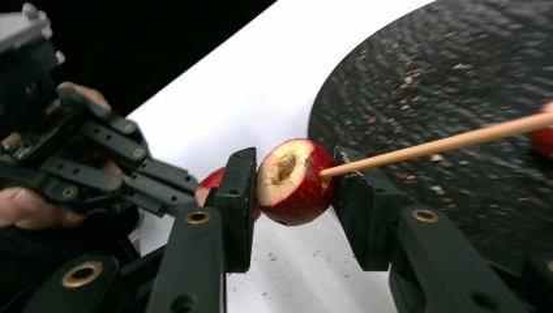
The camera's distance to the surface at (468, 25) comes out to 195 millimeters.
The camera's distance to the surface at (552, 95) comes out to 142 millimeters.
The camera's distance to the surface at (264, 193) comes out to 93 millimeters.
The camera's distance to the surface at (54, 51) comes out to 163 millimeters.
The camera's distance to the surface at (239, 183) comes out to 79 millimeters.
